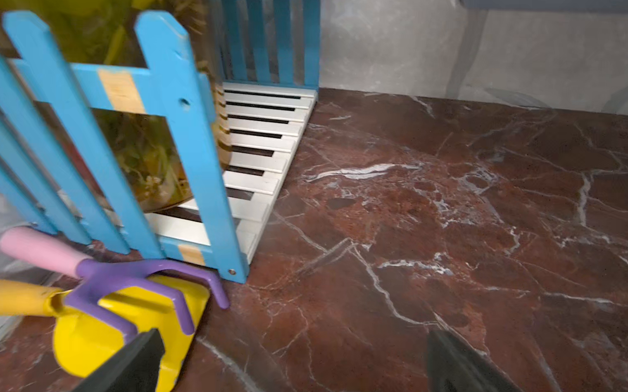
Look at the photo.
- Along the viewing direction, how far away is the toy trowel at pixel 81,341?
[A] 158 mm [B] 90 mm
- A
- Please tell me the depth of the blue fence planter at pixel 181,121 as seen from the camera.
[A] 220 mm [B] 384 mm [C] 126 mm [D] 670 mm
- C
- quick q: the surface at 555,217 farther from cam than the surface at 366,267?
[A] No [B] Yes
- B
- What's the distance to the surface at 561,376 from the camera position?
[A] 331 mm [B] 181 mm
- B
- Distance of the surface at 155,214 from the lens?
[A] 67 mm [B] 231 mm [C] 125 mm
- B
